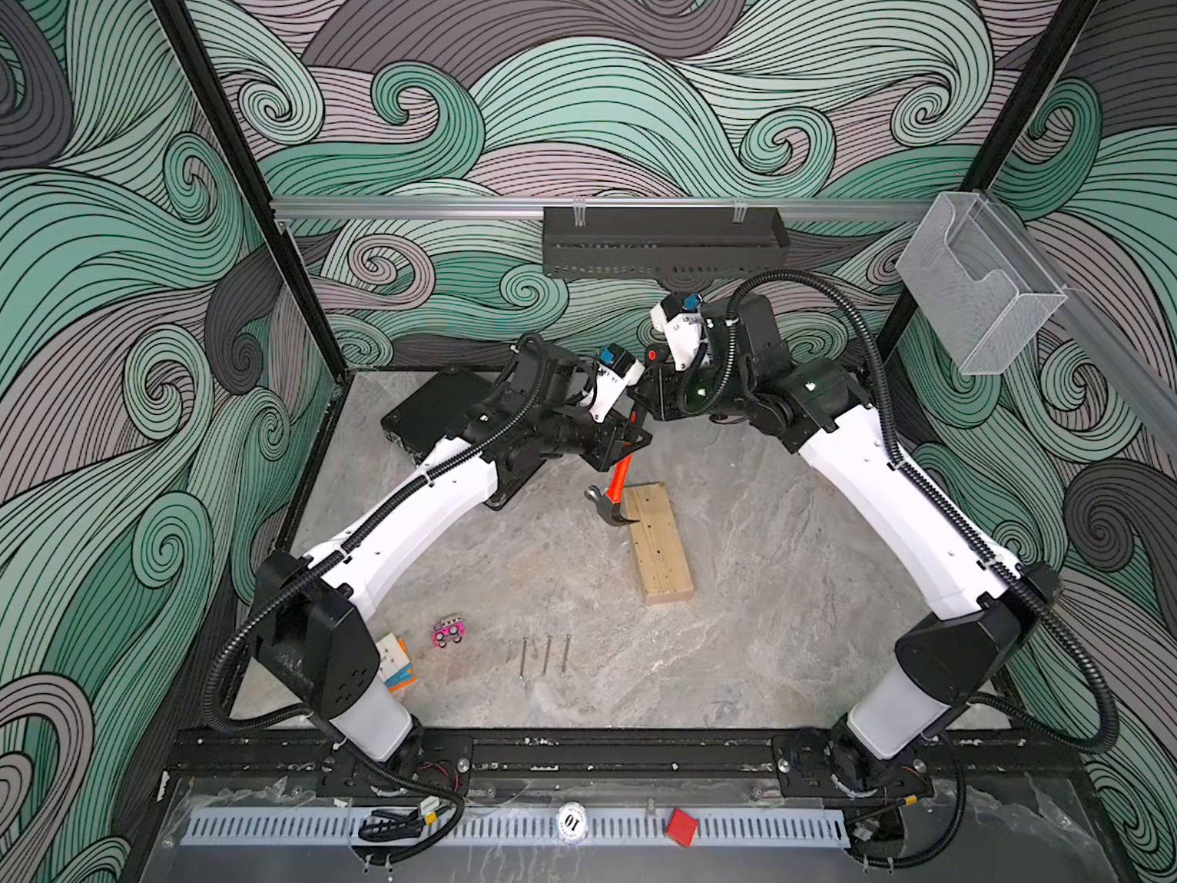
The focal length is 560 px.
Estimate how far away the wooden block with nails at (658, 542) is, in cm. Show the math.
Opposite edges: (645, 484), (671, 601)
Real size: about 20.4 cm
Size in the image = sqrt((671 - 645)^2 + (601 - 484)^2) = 120 px
Distance = focal length * real size / size in the image = 560 * 20.4 / 120 = 95.2 cm
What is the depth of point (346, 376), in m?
1.255
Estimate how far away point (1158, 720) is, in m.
0.660
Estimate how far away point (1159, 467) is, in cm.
65.7
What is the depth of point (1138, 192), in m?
0.674
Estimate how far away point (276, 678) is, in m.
0.458
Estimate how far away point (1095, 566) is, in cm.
74.2
